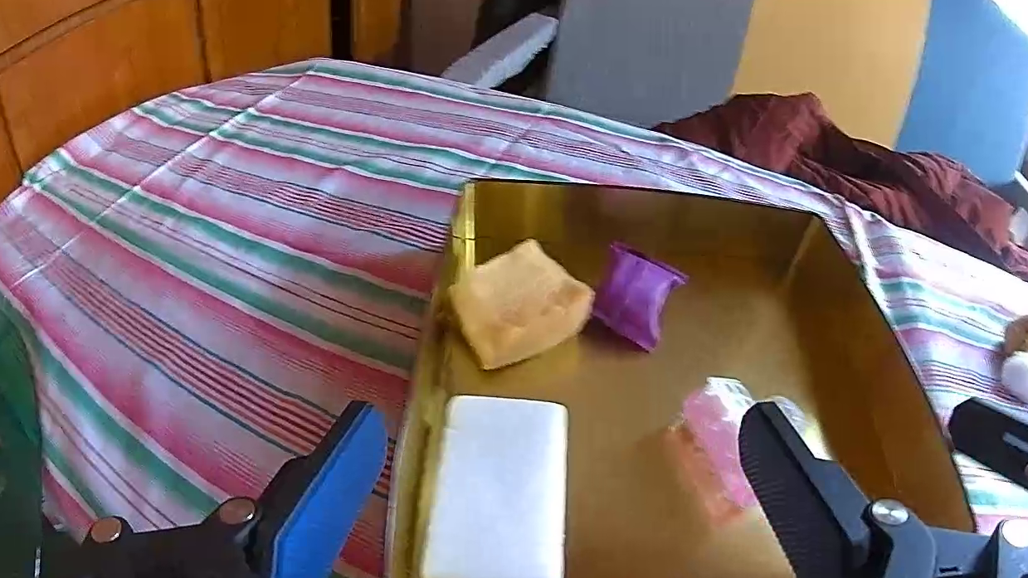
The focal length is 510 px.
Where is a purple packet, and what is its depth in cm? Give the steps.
Position in the image: (640, 294)
Edges: (615, 335), (650, 260)
Apparent span = √((650 - 615)² + (335 - 260)²) = 83 px
Actual span ≈ 5.4 cm
Depth = focal length × actual span / apparent span = 510 × 5.4 / 83 = 33.2 cm
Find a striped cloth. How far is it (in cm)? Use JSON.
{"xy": [183, 265], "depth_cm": 31.7}
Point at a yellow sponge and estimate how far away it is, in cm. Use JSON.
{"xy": [519, 303], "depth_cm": 29.2}
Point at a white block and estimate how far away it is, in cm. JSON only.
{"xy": [499, 497], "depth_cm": 20.9}
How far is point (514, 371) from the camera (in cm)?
29.2
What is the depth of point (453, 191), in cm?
42.9
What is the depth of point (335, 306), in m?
0.314
